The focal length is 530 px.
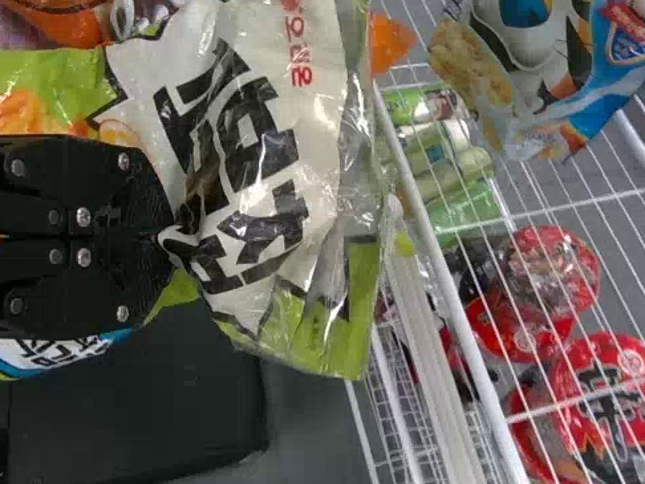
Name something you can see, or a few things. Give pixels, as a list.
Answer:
- white-and-green snack bag (252, 133)

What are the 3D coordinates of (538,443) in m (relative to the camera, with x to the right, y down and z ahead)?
(0.217, 0.204, 0.515)

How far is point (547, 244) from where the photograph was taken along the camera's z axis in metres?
0.520

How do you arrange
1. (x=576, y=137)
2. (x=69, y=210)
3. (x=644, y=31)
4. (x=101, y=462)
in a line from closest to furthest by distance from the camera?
(x=69, y=210) < (x=644, y=31) < (x=576, y=137) < (x=101, y=462)

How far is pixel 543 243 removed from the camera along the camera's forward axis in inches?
20.51

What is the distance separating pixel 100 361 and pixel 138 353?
4.7cm

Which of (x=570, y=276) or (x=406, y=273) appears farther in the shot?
(x=406, y=273)

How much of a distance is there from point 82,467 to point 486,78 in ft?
2.019

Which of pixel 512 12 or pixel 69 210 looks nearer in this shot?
pixel 69 210

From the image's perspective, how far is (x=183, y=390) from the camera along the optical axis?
65.8cm

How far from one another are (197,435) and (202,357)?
0.308ft

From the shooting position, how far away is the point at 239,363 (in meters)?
0.673

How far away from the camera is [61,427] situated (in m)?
0.641

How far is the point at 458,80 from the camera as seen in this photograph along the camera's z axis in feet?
1.656

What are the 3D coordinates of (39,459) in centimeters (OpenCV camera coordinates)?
(-33.1, 25.6, 63.0)

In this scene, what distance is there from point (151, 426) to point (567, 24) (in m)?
0.608

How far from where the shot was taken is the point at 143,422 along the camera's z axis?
0.642m

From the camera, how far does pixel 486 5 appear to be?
0.444 meters
